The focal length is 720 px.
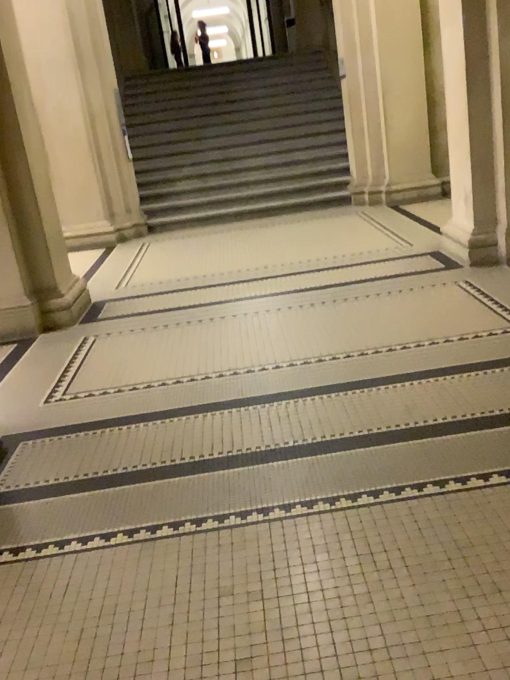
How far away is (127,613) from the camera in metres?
2.18

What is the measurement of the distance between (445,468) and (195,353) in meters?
2.03

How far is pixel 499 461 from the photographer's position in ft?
8.75

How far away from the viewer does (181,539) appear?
8.25 ft

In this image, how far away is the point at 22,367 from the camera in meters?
4.48

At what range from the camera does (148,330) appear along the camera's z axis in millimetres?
4939

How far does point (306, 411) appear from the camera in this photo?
3.35 metres

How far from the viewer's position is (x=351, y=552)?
7.51 ft

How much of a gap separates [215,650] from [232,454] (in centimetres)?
113

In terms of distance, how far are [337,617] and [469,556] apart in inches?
18.2

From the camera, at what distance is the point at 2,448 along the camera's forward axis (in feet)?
11.2

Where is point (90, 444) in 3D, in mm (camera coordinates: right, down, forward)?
(-750, 478, 3342)

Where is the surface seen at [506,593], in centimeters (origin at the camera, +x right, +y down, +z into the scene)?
(70, 70, 202)

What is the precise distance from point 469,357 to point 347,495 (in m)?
1.38

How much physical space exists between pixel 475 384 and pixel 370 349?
0.78 m

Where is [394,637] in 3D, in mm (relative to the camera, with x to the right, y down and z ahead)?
(367, 780, 1919)

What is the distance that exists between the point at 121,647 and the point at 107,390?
203 cm

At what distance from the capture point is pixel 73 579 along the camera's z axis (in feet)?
7.80
